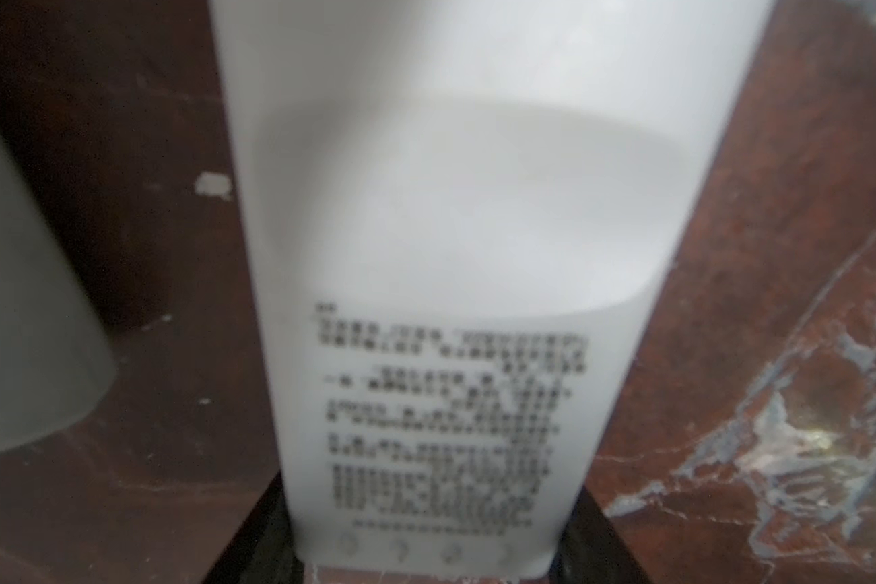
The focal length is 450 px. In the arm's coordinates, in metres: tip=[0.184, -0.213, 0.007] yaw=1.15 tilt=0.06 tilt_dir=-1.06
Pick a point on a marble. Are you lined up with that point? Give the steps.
Marble: pixel (846, 417)
Going straight down, the gripper lands at: (425, 495)
Error right in the picture ≈ 0.080 m
Error up in the picture ≈ 0.019 m
Picture right, in the arm's axes = (cos(yaw), sin(yaw)) = (cos(1.15), sin(1.15)) = (0.408, 0.913)
Picture up, in the arm's axes = (-sin(yaw), cos(yaw)) = (-0.913, 0.408)
Move = error right × picture right + error up × picture up = 0.080 × (0.408, 0.913) + 0.019 × (-0.913, 0.408) = (0.015, 0.081) m
Goal = tip + move = (0.184, -0.213) + (0.015, 0.081) = (0.199, -0.132) m
Distance to move = √(0.015² + 0.081²) = 0.082 m
Lined up (within 0.02 m)? 0.082 ≥ 0.02, so no
